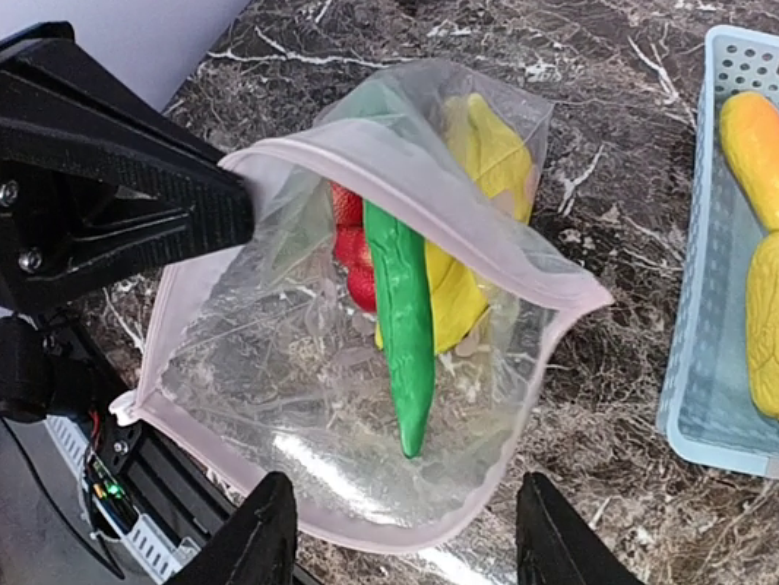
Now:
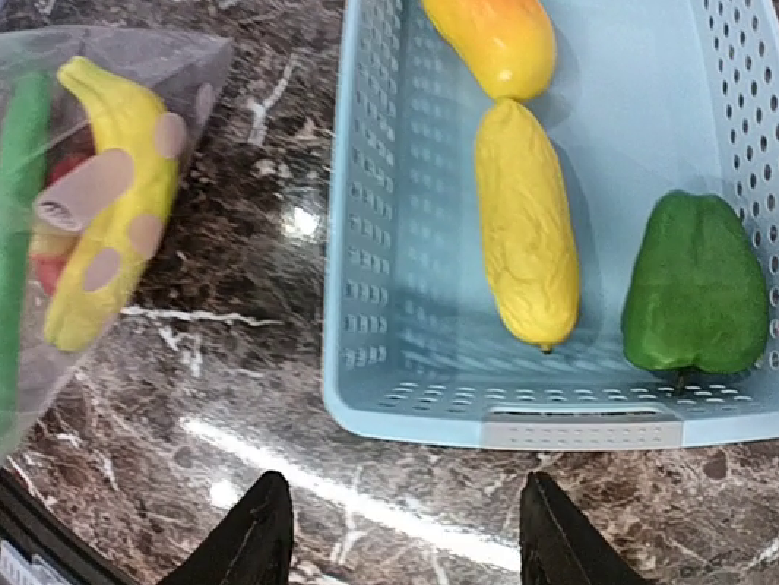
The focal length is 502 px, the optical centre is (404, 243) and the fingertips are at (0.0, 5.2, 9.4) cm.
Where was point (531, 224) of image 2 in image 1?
out of view
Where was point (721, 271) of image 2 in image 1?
out of view
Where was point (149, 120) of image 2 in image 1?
[524, 169]
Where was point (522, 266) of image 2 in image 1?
out of view
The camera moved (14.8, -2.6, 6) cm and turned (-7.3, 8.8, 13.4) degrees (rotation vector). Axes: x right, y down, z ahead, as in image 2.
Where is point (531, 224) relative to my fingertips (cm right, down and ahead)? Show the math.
Same point in image 1: out of view, so can't triangulate
Depth by eye ~ 22.0 cm
Right of the camera ~ 5.7 cm
Down from the camera ~ -0.9 cm
Offset = (right, down, depth) - fingertips = (5.7, -0.9, 22.0) - (0.0, 5.2, 9.4) = (5.7, -6.1, 12.6) cm
If I closed now, would that point be between the fingertips? no
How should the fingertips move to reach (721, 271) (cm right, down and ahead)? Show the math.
Same point in image 1: out of view, so can't triangulate
Depth by eye ~ 18.7 cm
Right of the camera ~ 13.7 cm
Down from the camera ~ 1.2 cm
Offset = (right, down, depth) - fingertips = (13.7, 1.2, 18.7) - (0.0, 5.2, 9.4) = (13.7, -4.0, 9.3) cm
If I closed now, would that point be between the fingertips? no
